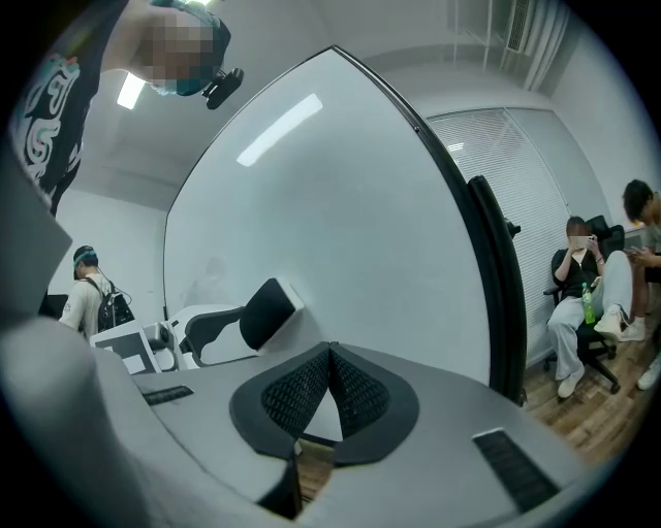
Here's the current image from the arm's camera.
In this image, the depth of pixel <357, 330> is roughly 162 mm.
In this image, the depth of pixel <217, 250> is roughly 298 mm.
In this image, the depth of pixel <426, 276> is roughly 136 mm.
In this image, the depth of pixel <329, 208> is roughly 185 mm.
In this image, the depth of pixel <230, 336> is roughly 264 mm.
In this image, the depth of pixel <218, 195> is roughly 323 mm.
